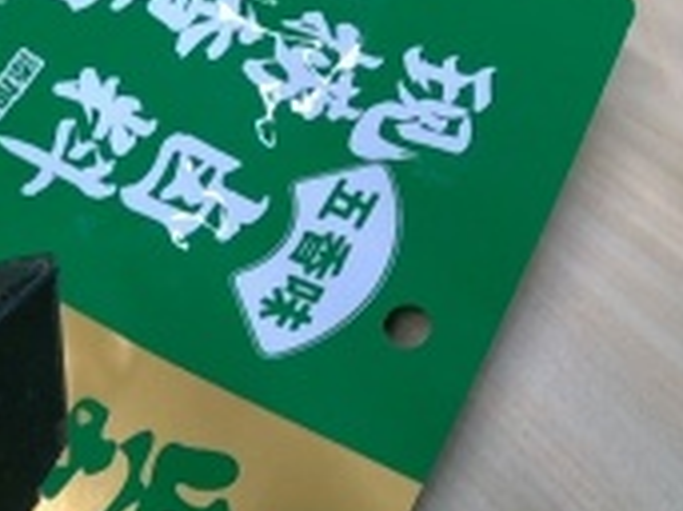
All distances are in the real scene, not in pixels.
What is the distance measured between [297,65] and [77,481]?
3.42 inches

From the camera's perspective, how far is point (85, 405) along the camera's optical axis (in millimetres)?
141

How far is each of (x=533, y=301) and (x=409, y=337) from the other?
0.082ft

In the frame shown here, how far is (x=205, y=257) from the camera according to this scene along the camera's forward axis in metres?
0.152

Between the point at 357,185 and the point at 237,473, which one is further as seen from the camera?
the point at 357,185

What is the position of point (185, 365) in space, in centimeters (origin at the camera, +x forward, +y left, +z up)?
(14.4, 2.6, -1.8)

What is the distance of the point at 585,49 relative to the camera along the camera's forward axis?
167 mm

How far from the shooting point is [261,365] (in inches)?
5.65

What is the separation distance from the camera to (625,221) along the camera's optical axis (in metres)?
0.162

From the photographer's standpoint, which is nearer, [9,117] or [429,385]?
[429,385]

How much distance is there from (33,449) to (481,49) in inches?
4.67

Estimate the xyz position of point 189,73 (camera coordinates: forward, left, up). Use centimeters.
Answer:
(17.0, 3.0, 3.6)

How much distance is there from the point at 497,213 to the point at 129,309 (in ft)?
0.217

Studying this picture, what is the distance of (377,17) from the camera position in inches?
6.94

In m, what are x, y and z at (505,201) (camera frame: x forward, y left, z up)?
(0.155, -0.029, 0.010)

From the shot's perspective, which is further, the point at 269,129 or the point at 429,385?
the point at 269,129

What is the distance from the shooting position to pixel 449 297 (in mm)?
149

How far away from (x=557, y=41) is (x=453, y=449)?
0.268 feet

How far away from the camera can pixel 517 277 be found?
15.0cm

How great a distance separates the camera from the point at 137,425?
13.9 cm
